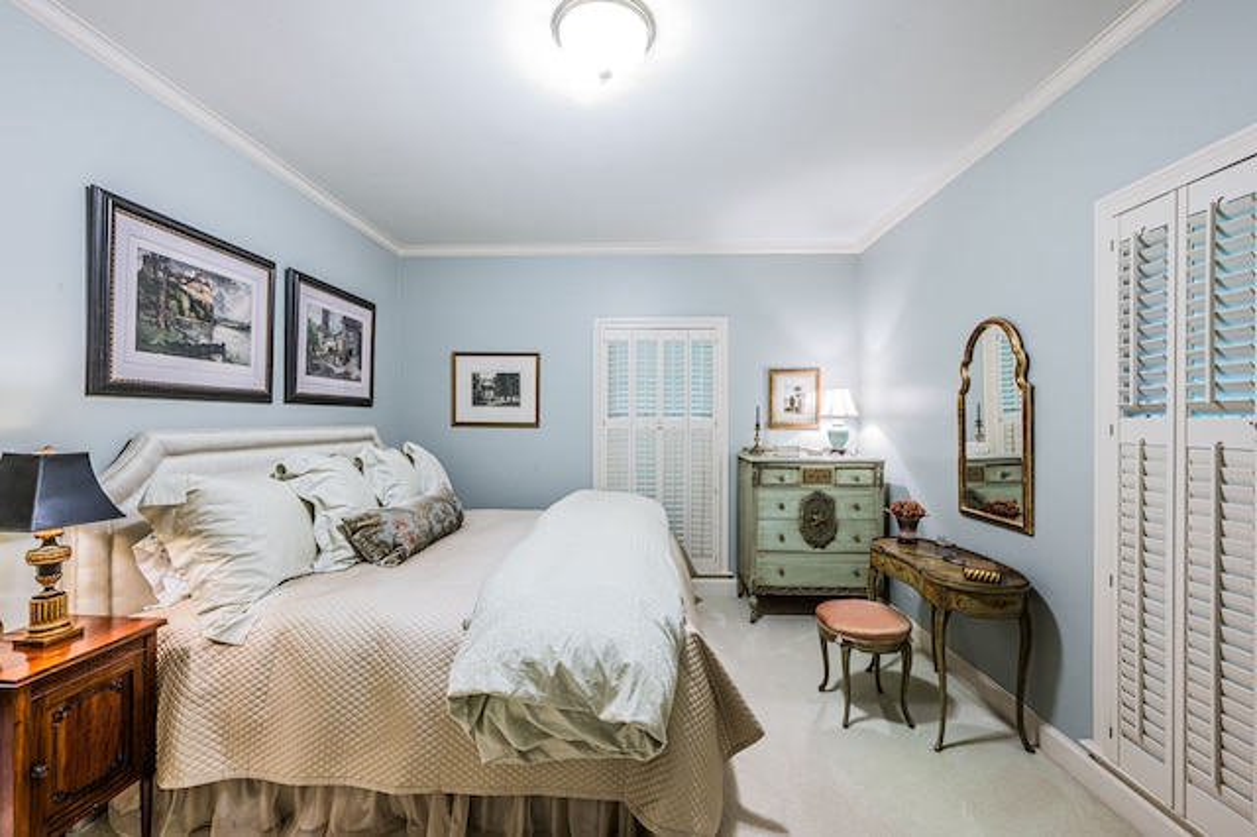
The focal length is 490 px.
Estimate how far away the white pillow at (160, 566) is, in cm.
178.3
